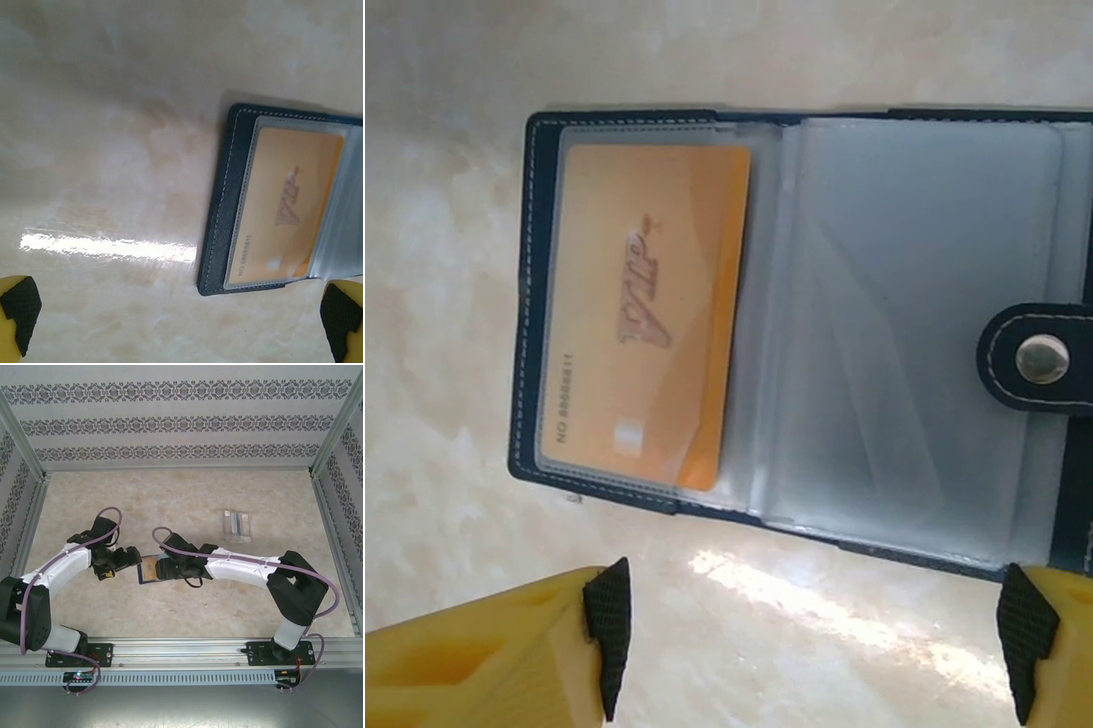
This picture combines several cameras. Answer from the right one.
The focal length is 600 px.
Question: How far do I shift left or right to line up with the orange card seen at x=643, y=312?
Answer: 4.4 cm left

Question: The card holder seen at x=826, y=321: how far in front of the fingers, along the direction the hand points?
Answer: Approximately 6.2 cm

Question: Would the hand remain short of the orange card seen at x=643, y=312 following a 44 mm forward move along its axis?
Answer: Yep

